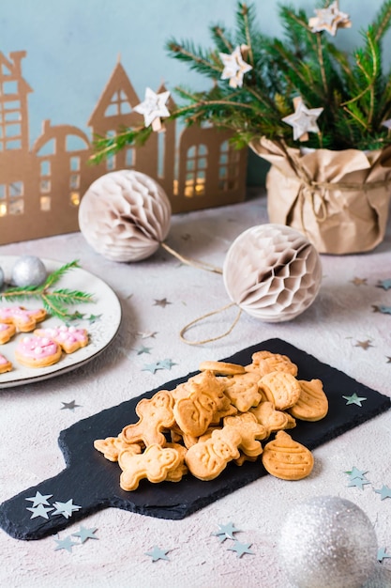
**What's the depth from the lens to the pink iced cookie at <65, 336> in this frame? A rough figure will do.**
1.01m

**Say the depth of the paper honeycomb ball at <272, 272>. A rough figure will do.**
1.04m

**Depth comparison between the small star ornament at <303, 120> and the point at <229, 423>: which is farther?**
the small star ornament at <303, 120>

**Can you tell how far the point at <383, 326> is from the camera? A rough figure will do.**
1.08m

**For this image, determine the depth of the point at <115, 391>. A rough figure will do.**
0.98m

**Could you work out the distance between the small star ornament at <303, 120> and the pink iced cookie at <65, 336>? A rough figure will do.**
0.31m

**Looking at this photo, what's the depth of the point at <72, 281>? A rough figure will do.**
1.11m

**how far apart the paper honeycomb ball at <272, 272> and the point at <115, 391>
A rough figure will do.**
0.17m

